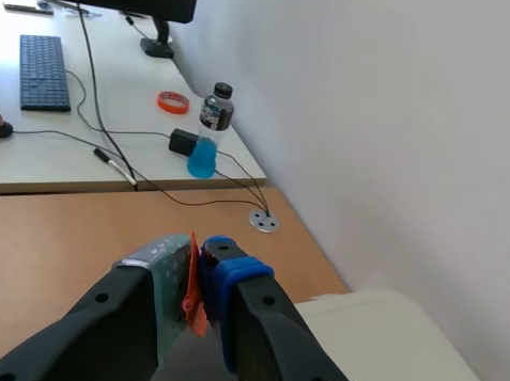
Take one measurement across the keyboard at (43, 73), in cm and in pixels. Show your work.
Physical span ≈ 10.9 cm
Opposite edges: (20, 74), (65, 73)
Span in pixels = sqrt((65 - 20)^2 + (74 - 73)^2) = 45 px
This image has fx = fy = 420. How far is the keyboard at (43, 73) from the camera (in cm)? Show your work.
Depth = focal length * physical span / span in pixels = 420 * 10.9 / 45 = 101.7 cm
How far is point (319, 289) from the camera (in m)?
0.858
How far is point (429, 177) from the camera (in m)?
0.698
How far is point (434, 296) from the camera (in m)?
0.713
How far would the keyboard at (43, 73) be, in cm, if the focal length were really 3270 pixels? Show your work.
Depth = focal length * physical span / span in pixels = 3270 * 10.9 / 45 = 792.1 cm
